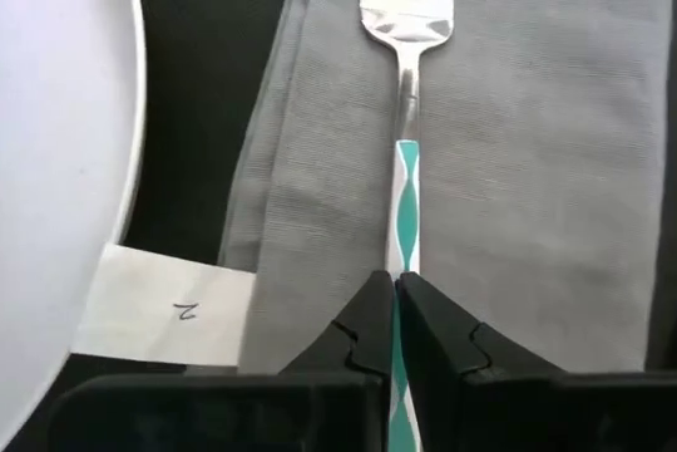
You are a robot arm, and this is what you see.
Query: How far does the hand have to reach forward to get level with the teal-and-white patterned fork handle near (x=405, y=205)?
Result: 0.009 metres
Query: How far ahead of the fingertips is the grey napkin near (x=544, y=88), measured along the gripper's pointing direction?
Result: 0.034 metres
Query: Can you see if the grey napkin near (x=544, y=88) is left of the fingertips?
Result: no
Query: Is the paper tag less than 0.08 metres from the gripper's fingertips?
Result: yes
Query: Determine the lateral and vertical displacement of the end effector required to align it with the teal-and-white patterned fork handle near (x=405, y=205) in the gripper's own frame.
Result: right: 0.000 metres; up: 0.022 metres
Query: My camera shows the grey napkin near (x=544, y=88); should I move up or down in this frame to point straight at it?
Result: up
